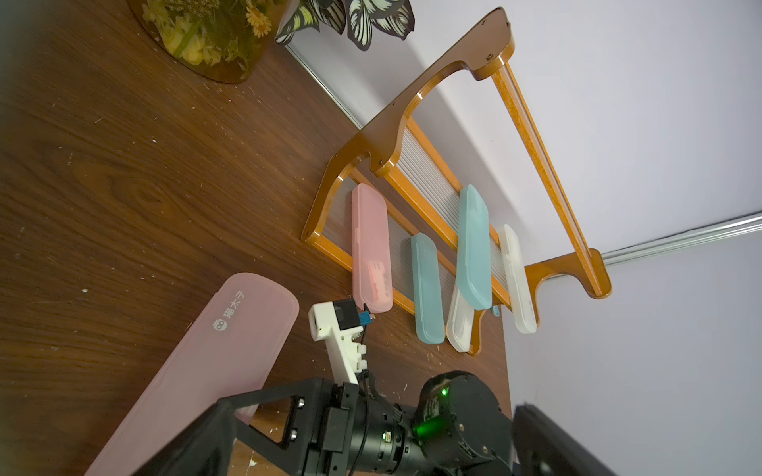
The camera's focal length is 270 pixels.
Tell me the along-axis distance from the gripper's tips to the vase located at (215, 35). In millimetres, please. 336 mm.
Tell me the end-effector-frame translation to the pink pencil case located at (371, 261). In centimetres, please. Left: 1.6 cm, down: 11.5 cm, forward: 32.5 cm.
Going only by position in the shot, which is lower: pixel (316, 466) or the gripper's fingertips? Pixel (316, 466).
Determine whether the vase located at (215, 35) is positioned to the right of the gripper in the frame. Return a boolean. False
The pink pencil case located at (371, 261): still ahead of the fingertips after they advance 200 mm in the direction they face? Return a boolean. True
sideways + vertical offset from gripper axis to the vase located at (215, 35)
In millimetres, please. Left: 197 mm, up: 166 mm.
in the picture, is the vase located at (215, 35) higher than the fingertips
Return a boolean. True.
